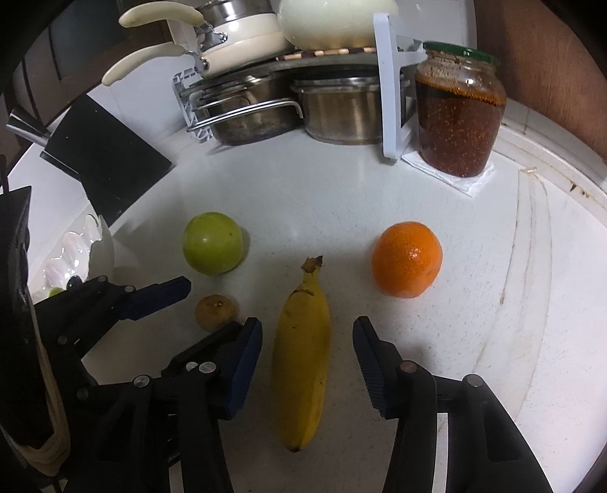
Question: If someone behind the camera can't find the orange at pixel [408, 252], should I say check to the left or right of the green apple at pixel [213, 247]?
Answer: Right.

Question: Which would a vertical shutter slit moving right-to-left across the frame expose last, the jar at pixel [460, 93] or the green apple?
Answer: The green apple.

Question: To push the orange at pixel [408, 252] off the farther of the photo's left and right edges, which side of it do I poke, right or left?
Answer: Right.

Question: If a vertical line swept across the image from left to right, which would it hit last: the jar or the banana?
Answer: The jar.

